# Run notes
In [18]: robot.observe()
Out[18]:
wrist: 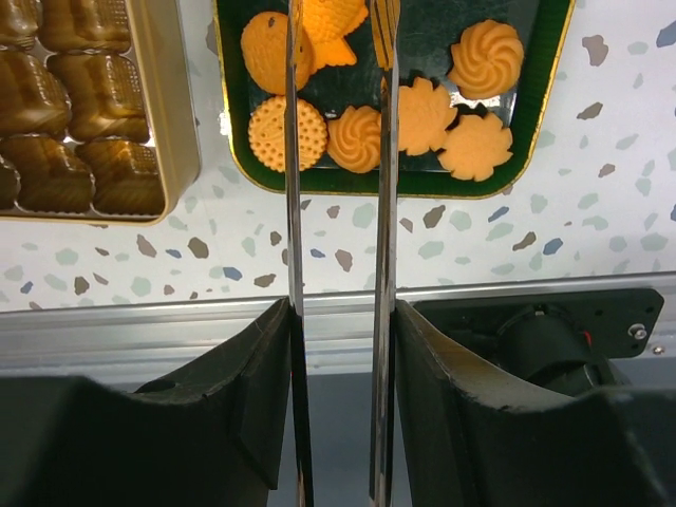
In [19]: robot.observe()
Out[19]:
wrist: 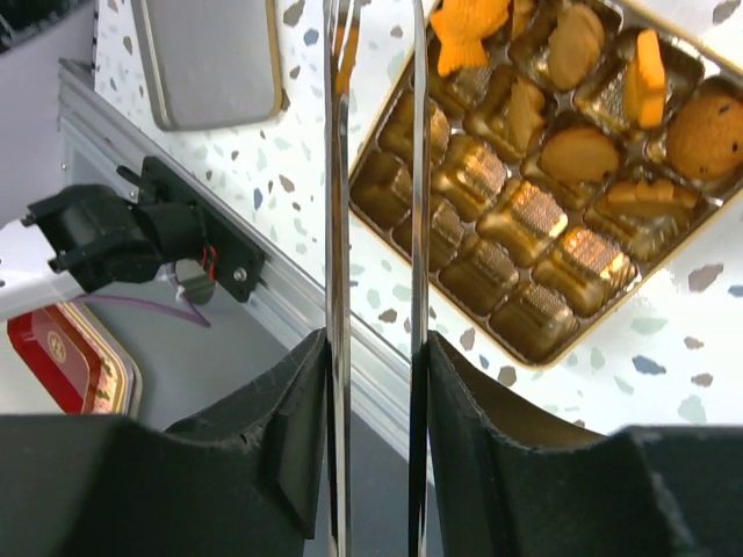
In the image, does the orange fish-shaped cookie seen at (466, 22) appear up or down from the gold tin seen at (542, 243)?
Up.
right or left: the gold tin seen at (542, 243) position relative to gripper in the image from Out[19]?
Right.
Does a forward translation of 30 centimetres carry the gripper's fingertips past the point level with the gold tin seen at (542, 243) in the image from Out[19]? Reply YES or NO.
YES.
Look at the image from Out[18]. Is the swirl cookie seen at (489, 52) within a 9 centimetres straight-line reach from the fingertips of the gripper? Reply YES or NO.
NO.
